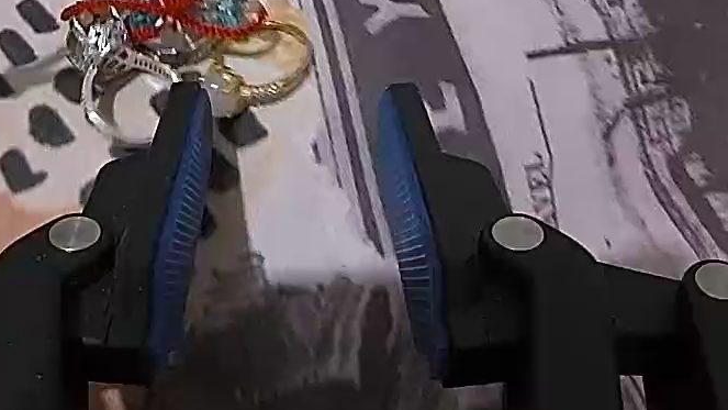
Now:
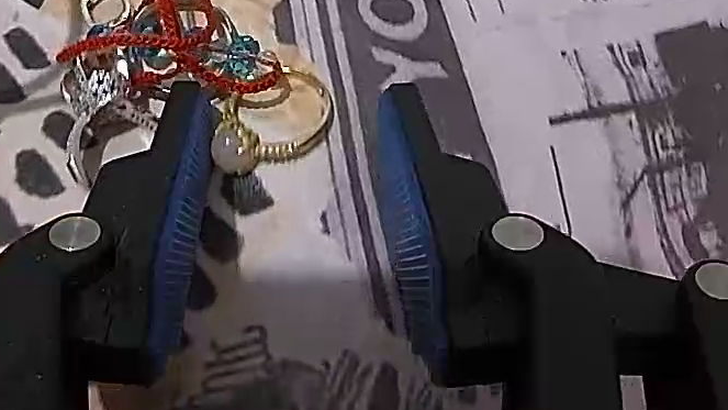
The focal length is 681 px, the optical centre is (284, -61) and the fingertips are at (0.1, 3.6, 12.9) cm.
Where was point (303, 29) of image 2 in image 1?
out of view
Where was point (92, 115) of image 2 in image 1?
[98, 68]
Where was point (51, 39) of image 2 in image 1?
[59, 5]
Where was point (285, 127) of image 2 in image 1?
[276, 65]
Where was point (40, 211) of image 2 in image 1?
[51, 165]
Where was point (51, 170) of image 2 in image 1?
[61, 122]
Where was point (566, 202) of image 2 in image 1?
[546, 134]
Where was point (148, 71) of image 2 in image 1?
[145, 26]
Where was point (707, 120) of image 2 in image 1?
[688, 57]
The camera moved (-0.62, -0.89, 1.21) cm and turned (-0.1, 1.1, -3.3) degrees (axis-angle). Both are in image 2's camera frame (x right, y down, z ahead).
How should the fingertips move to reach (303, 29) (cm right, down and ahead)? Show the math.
Same point in image 1: out of view, so can't triangulate
Depth ≈ 13.7 cm
Right of the camera = (x - centre x) * depth / focal length = (303 - 284) * 13.7 / 681 = 0.4 cm
Down from the camera = (y - centre y) * depth / focal length = (29 - (-61)) * 13.7 / 681 = 1.8 cm
Offset = (right, down, depth) - fingertips = (0.4, 1.8, 13.7) - (0.1, 3.6, 12.9) = (0.3, -1.8, 0.8) cm
Between the fingers? maybe
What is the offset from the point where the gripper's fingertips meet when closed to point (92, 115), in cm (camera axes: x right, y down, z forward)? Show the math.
Same point in image 1: (98, 68)
Lens distortion: small
Without the rotation = (98, 68) rotated by (0.1, -1.1, 3.3) degrees = (77, 56)
Parallax in y = 56 - 115 = -59 px
Pixels from centre = 56 - (-61) = 117 px
Depth = (focal length * move down - pixels from centre * move ahead) / parallax = (681 * (-0.89) - 117 * 1.21) / (-59) = (-606.09 - 141.57) / (-59) = -747.66 / (-59) = 12.7 cm
Right of the camera ≈ -3.8 cm
Down from the camera ≈ 3.5 cm
Offset = (right, down, depth) - fingertips = (-3.8, 3.5, 12.7) - (0.1, 3.6, 12.9) = (-3.9, -0.1, -0.2) cm
Between the fingers? maybe
